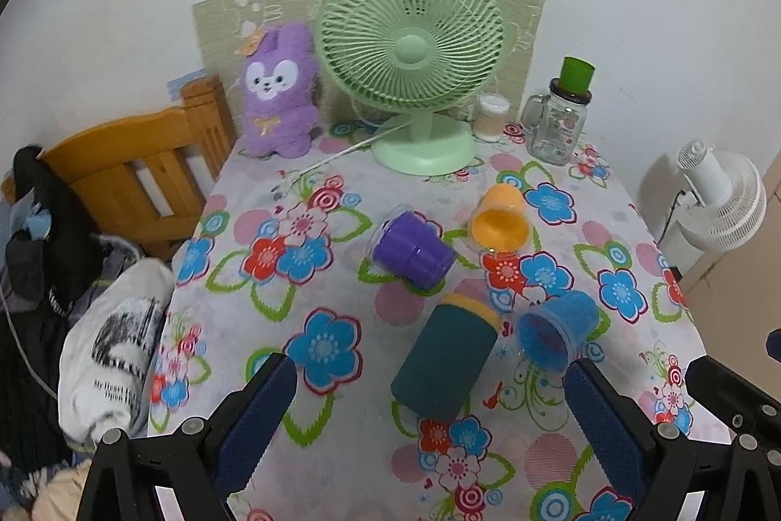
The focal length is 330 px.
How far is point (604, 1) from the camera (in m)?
0.40
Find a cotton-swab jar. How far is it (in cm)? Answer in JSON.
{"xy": [491, 116], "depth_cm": 52.2}
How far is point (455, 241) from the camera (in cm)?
41.9
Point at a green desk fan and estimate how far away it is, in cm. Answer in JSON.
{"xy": [412, 63], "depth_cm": 31.0}
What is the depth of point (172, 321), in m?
0.32
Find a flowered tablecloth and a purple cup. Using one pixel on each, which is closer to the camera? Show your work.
Flowered tablecloth: at (339, 468), depth ≈ 25.2 cm
Purple cup: at (412, 249), depth ≈ 33.6 cm
Comparison: 25.2 < 33.6
Closer: flowered tablecloth
